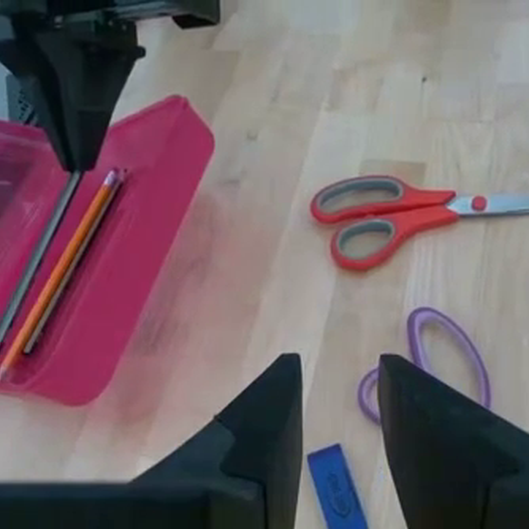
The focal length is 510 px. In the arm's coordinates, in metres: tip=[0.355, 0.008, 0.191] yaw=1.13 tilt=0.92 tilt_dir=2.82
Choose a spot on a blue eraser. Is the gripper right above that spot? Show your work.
Blue eraser: pixel (336, 491)
Spot straight below the gripper: (370, 517)
Offset right in the image ≈ -0.017 m
Offset up in the image ≈ 0.013 m
Image right, in the arm's axes = (cos(yaw), sin(yaw)) = (cos(1.13), sin(1.13)) = (0.427, 0.904)
Image up, in the arm's axes = (-sin(yaw), cos(yaw)) = (-0.904, 0.427)
Move = offset right · image right + offset up · image up = -0.017 · (0.427, 0.904) + 0.013 · (-0.904, 0.427) = (-0.019, -0.010) m
Target = tip + move = (0.355, 0.008) + (-0.019, -0.010) = (0.336, -0.002) m
Distance to move = √((-0.019)² + (-0.010)²) = 0.021 m
Lined up (within 0.02 m)? 0.021 ≥ 0.02, so no
